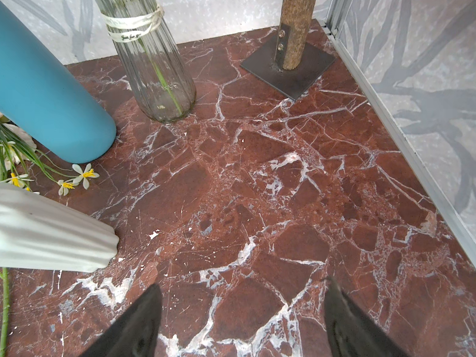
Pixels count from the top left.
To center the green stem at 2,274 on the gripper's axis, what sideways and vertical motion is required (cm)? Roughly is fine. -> Left: 32 centimeters; down: 14 centimeters.
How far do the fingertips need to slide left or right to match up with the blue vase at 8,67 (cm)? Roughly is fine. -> Left: 24 centimeters.
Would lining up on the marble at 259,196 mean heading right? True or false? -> True.
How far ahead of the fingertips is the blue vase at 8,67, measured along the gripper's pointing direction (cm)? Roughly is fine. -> 17 centimeters.
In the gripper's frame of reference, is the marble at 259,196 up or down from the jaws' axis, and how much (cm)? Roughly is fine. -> Down: 8 centimeters.
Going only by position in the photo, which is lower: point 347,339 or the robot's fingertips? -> Point 347,339.
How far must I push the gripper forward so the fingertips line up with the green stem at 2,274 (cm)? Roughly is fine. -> 12 centimeters.
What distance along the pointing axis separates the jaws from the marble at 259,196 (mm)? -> 206 millimeters.
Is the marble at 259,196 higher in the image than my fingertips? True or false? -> True.
